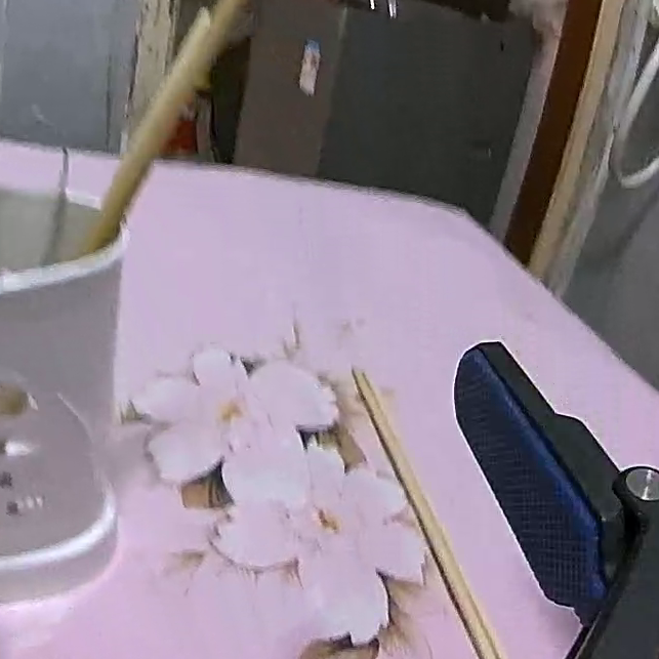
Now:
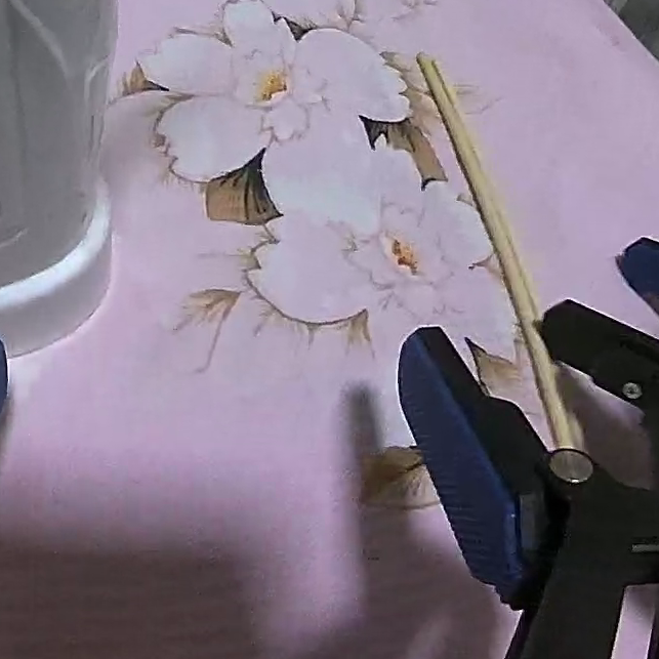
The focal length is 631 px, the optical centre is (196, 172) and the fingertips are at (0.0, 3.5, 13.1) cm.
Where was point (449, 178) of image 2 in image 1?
[369, 460]
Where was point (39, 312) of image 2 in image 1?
[71, 565]
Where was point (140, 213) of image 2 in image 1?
[136, 503]
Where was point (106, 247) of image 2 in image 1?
[114, 525]
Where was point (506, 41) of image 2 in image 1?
[425, 342]
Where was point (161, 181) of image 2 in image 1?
[150, 483]
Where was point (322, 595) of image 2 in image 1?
out of view
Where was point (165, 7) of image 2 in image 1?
[151, 354]
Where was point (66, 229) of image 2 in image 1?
[88, 514]
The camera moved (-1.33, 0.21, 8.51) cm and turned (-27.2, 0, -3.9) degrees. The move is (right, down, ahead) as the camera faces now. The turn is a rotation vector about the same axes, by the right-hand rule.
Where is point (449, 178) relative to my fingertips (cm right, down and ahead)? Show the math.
Same point in image 1: (369, 460)
Lens distortion: noticeable, but triangulation still works here
With the camera's turn undone = (369, 460) rotated by (27.2, 0, 3.9) degrees = (345, 153)
Shift in x = 345 − 449 = -104 px
Pixels from centre = 345 − 196 = 149 px
Depth = (focal length × move right − pixels from centre × move ahead) / shift = (631 × (-1.33) − 149 × 8.51) / (-104) = (-839.23 − 1267.99) / (-104) = -2107.22 / (-104) = 20.3 cm
Right of the camera ≈ 8.6 cm
Down from the camera ≈ 0.2 cm
From the fingertips = (right, down, depth) − fingertips = (8.6, 0.2, 20.3) − (0.0, 3.5, 13.1) = (8.6, -3.3, 7.2) cm
Between the fingers? no
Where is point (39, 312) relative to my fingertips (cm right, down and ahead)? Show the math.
Same point in image 1: (71, 565)
Lens distortion: too large to triangulate
Depth by eye ≈ 13.1 cm
Right of the camera ≈ -3.4 cm
Down from the camera ≈ 3.0 cm
From the fingertips = (right, down, depth) − fingertips = (-3.4, 3.0, 13.1) − (0.0, 3.5, 13.1) = (-3.4, -0.5, 0.0) cm
Between the fingers? maybe
